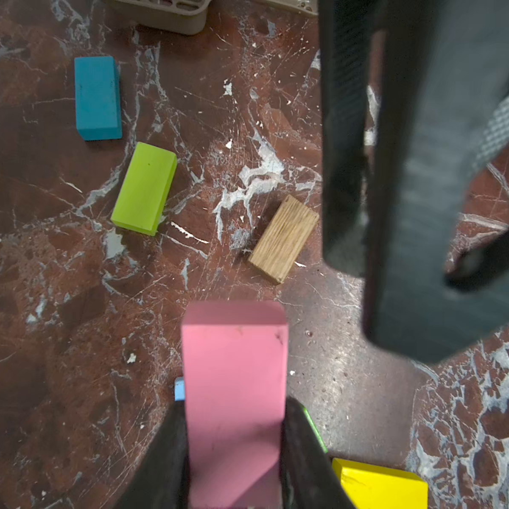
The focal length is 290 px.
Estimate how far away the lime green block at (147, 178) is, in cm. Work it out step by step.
True size ~ 6.2 cm
Edge pixels: (132, 230), (157, 147)
Size in pixels = sqrt((157 - 132)**2 + (230 - 147)**2) = 87 px
Distance = focal length * true size / size in pixels = 290 * 6.2 / 87 = 20.7 cm
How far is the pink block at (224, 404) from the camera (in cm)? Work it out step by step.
True size ~ 2.7 cm
Edge pixels: (185, 405), (284, 403)
Size in pixels = sqrt((284 - 185)**2 + (405 - 403)**2) = 99 px
Distance = focal length * true size / size in pixels = 290 * 2.7 / 99 = 7.9 cm
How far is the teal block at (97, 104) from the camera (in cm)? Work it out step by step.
True size ~ 6.3 cm
Edge pixels: (95, 56), (99, 139)
Size in pixels = sqrt((99 - 95)**2 + (139 - 56)**2) = 83 px
Distance = focal length * true size / size in pixels = 290 * 6.3 / 83 = 22.0 cm
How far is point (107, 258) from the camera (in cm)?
21.0
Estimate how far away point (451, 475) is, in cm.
20.5
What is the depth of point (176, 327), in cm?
20.5
